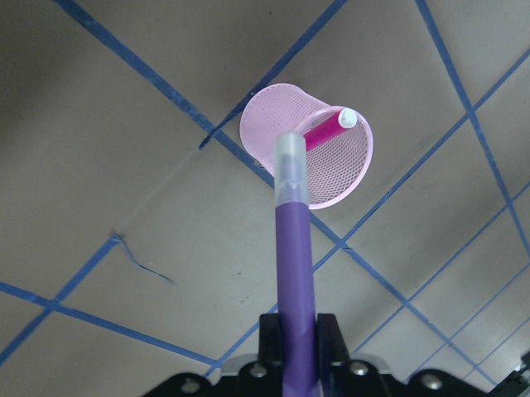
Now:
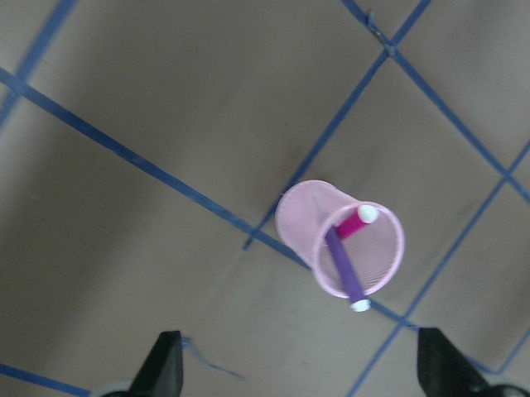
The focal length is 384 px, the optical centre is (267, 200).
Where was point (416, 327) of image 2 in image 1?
[351, 251]
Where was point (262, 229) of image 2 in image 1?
[222, 129]
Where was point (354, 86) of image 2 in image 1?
out of view
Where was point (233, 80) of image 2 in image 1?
out of view
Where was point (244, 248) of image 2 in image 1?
[200, 147]
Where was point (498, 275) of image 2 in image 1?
[435, 210]
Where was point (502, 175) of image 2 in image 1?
[466, 111]
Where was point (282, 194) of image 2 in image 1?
[251, 93]
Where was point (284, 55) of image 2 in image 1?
out of view
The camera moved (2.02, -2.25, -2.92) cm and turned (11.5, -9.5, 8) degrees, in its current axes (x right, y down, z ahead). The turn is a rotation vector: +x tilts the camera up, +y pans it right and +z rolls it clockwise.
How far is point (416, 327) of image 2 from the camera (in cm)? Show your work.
Same point in image 1: (351, 251)
Lens distortion: small
Corrected for the turn = (351, 251) rotated by (-11.5, 9.5, -8) degrees = (440, 319)
Disparity in x = 440 - 416 = 24 px
Pixels from centre = 440 - 267 = 173 px
Depth = (focal length · move right - pixels from centre · move ahead) / disparity = (384 · 2.02 - 173 · (-2.92)) / 24 = (775.68 - (-505.16)) / 24 = 1280.84 / 24 = 53.4 cm
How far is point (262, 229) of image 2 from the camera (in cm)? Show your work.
Same point in image 1: (222, 129)
Lens distortion: small
Corrected for the turn = (222, 129) rotated by (-11.5, 9.5, -8) degrees = (282, 209)
Disparity in x = 282 - 262 = 20 px
Pixels from centre = 282 - 267 = 15 px
Depth = (focal length · move right - pixels from centre · move ahead) / disparity = (384 · 2.02 - 15 · (-2.92)) / 20 = (775.68 - (-43.8)) / 20 = 819.48 / 20 = 41.0 cm
